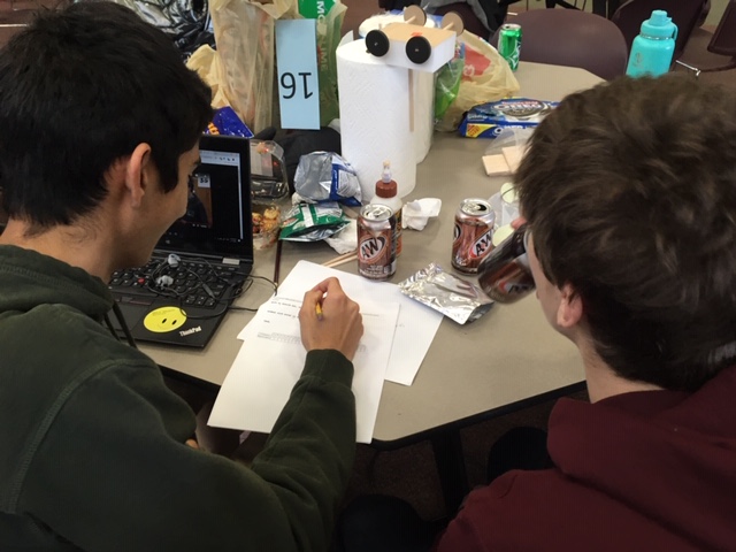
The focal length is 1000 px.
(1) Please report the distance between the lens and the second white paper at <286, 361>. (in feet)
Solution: 4.5
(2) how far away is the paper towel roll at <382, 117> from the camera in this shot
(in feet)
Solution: 5.2
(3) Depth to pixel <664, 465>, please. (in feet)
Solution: 3.2
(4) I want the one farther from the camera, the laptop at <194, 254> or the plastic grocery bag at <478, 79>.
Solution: plastic grocery bag
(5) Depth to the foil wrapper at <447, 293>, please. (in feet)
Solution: 4.8
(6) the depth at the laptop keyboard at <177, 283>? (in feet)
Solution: 4.8
